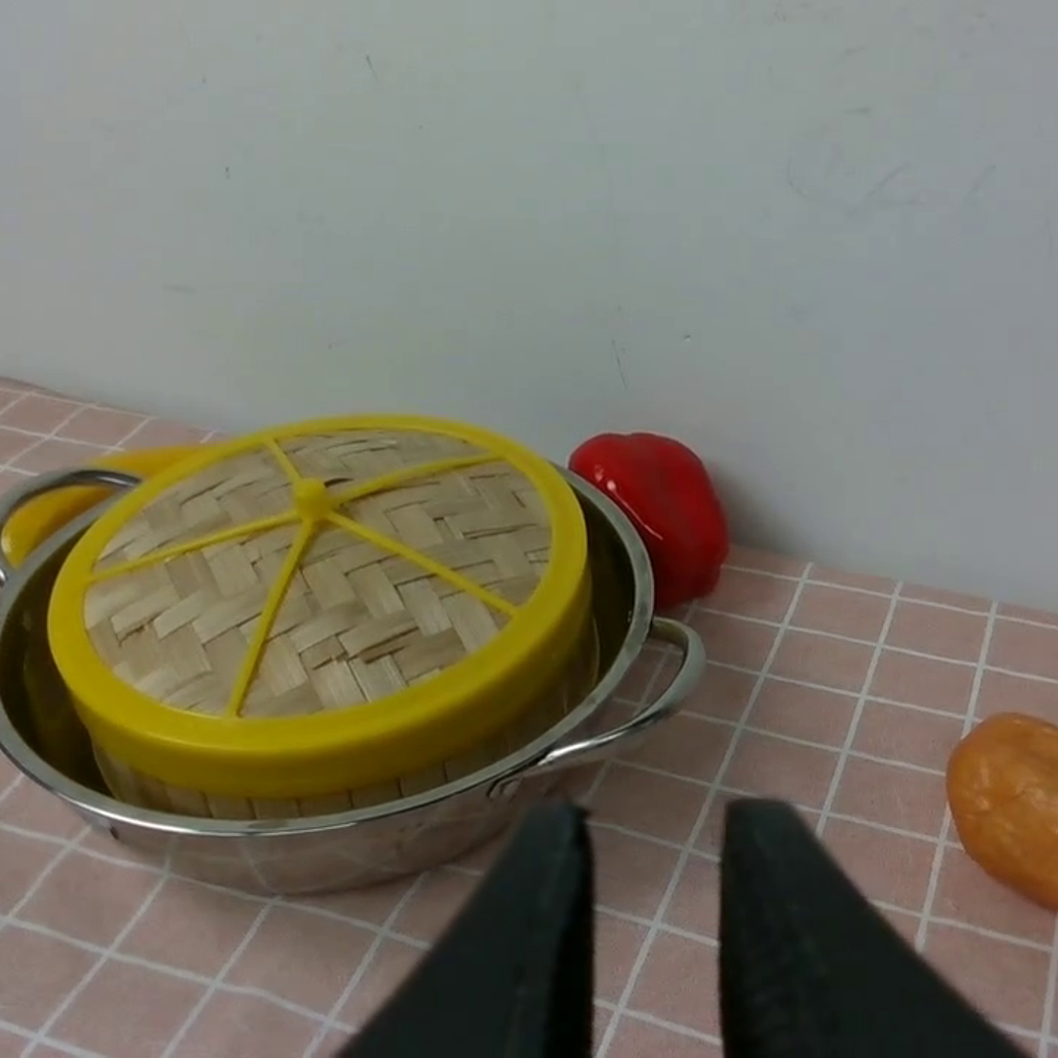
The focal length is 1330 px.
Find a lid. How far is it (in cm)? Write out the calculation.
Position in the image: (321, 604)
Opposite edges: (53, 648), (586, 566)
Apparent span = sqrt((586 - 53)**2 + (648 - 566)**2) = 539 px
True span ~ 21.6 cm
Depth = focal length * true span / apparent span = 1330 * 21.6 / 539 = 53.3 cm
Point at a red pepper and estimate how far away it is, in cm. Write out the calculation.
Position in the image: (647, 472)
Opposite edges: (616, 434), (713, 586)
Apparent span = sqrt((713 - 616)**2 + (586 - 434)**2) = 180 px
True span ~ 9.2 cm
Depth = focal length * true span / apparent span = 1330 * 9.2 / 180 = 68.0 cm
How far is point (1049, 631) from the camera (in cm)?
66.1
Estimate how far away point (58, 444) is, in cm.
85.9
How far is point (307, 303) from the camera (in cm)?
77.3
